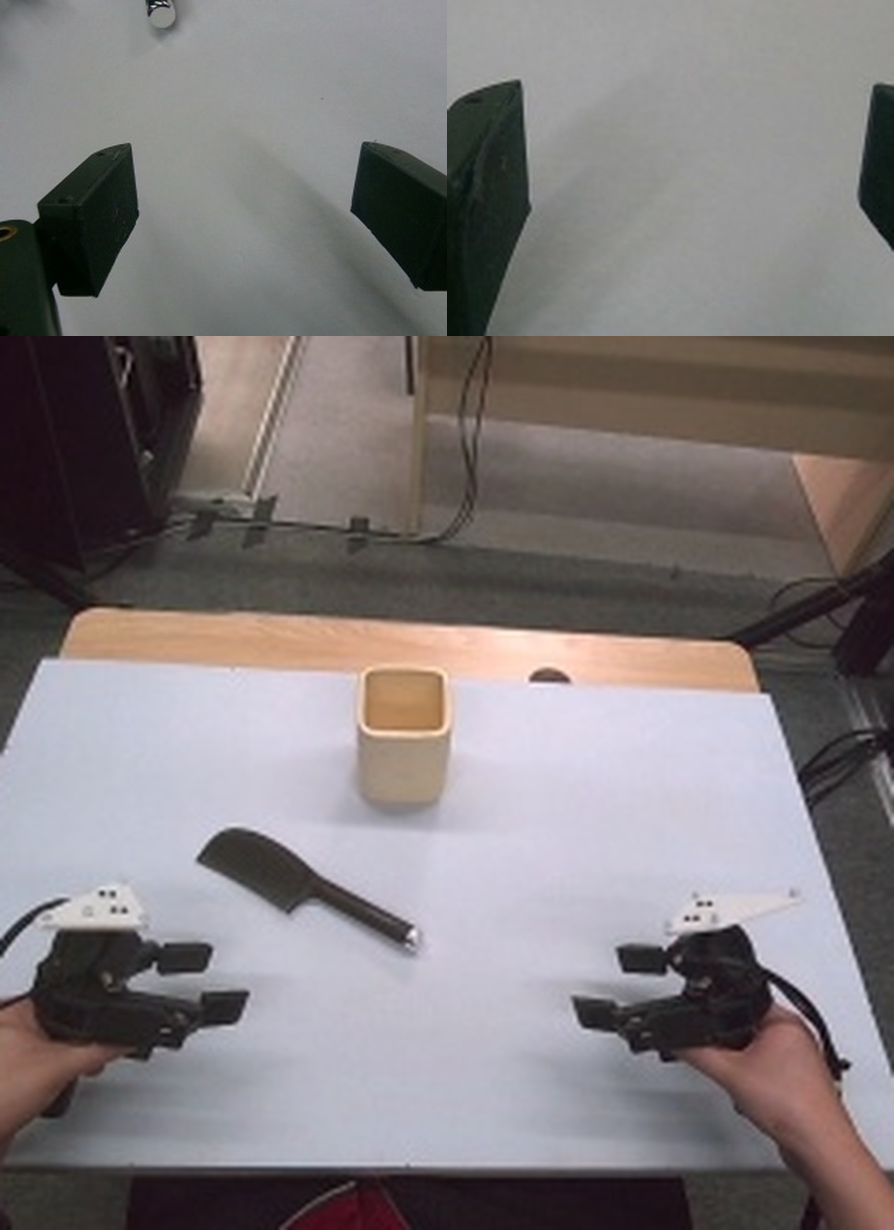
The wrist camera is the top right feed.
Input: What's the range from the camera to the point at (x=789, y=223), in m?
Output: 0.169 metres.
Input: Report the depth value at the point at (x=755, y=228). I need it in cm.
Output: 16.4 centimetres.
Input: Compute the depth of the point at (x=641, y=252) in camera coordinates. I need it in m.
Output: 0.147 metres.
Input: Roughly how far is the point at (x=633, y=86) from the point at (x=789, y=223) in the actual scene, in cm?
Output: 6.0 centimetres.
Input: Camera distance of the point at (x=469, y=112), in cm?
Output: 8.7 centimetres.
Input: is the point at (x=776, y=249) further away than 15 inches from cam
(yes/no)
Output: No.
